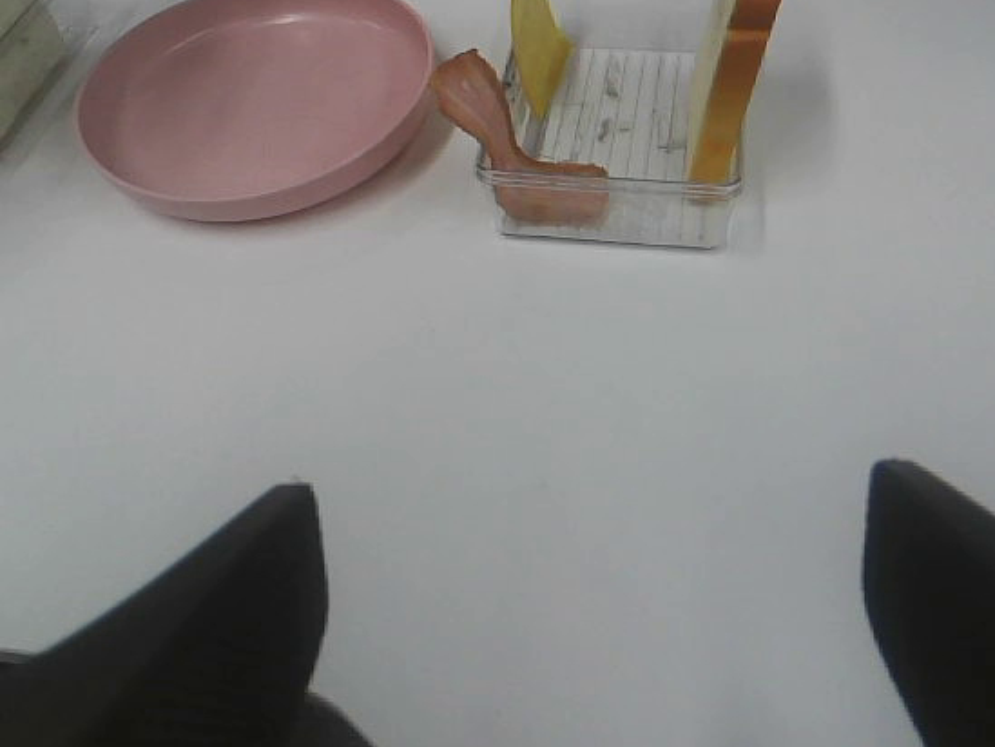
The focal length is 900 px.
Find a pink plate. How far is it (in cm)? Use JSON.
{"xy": [256, 100], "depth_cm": 55.2}
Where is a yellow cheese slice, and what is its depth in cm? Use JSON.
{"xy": [540, 46], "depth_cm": 53.9}
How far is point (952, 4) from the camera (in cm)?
60.0
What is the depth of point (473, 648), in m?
0.34
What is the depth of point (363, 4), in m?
0.58
